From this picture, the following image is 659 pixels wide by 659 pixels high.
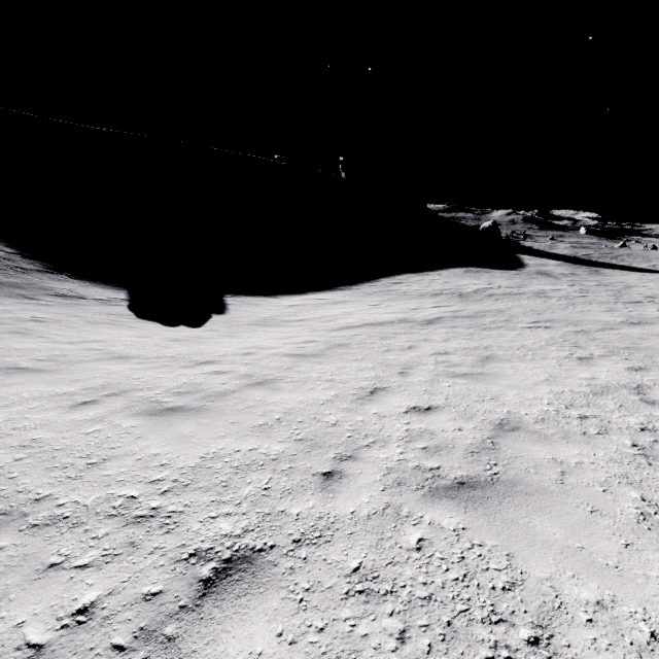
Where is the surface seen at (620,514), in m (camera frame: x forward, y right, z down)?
(3.00, 2.65, 1.69)

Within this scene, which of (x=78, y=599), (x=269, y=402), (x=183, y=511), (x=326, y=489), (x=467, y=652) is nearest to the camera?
(x=467, y=652)

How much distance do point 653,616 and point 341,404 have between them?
3.89 metres

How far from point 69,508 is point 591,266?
5357 centimetres

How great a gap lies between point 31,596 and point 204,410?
2967 mm

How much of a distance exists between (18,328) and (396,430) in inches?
453

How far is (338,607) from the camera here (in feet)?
7.02

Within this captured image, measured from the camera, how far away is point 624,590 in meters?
2.29

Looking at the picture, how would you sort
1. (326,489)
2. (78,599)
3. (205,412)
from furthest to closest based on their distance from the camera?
(205,412), (326,489), (78,599)

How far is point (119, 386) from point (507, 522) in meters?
6.11

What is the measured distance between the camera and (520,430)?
4547 mm

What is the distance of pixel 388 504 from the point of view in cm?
311

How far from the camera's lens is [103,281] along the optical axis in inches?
781

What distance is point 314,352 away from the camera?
921cm

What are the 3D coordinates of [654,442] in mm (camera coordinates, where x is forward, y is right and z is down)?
(4277, 4217, 1464)

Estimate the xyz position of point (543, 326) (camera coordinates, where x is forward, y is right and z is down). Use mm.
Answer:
(12062, 7822, -94)

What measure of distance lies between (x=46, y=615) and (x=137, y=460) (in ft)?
5.75

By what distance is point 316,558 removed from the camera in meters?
2.50

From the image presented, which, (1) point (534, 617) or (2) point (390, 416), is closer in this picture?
(1) point (534, 617)

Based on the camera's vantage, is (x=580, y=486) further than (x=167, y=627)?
Yes

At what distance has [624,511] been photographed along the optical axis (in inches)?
120

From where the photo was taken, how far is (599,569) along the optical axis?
2.44 meters

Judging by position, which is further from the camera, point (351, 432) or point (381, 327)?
point (381, 327)
